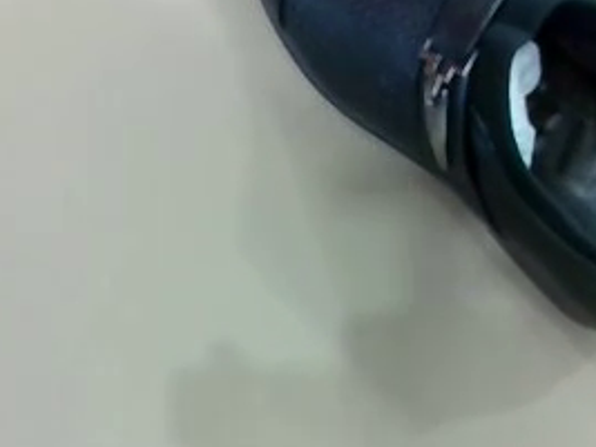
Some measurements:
From this vantage point, how far off is point column 373, row 318? I need it in centimeters. Format: JSON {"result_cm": 32.8}
How far does point column 85, row 39 lie from the point of view of this shot? I need it in centimeters. Format: JSON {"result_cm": 34.2}
Can you tell how far point column 340, row 307 is from the camera? I need it in centimeters. Format: JSON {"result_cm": 32.8}
How far is point column 360, row 175 from me, looking through this camera? I need it in centimeters. Format: JSON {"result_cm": 33.5}
